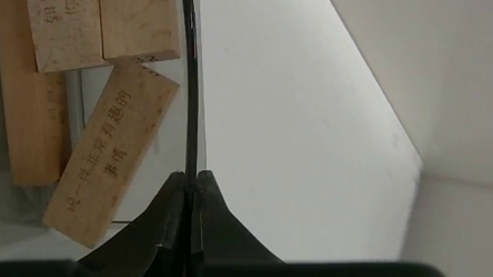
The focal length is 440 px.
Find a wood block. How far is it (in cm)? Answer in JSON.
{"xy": [136, 98], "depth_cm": 15.1}
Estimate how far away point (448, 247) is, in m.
0.567
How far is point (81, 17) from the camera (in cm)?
13.7
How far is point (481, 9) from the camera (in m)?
0.324
